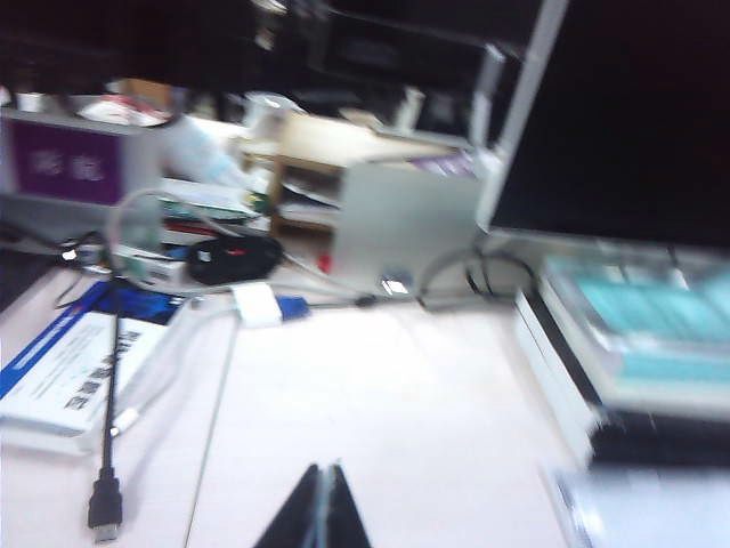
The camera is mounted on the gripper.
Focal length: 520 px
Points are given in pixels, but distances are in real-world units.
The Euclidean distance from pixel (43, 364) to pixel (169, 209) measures 0.237 metres.
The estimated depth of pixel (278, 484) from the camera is 0.390 metres.
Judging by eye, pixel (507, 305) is 0.664 metres from the camera.
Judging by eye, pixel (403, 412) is 0.475 metres from the camera.
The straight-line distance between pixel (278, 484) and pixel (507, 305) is 0.384 metres.
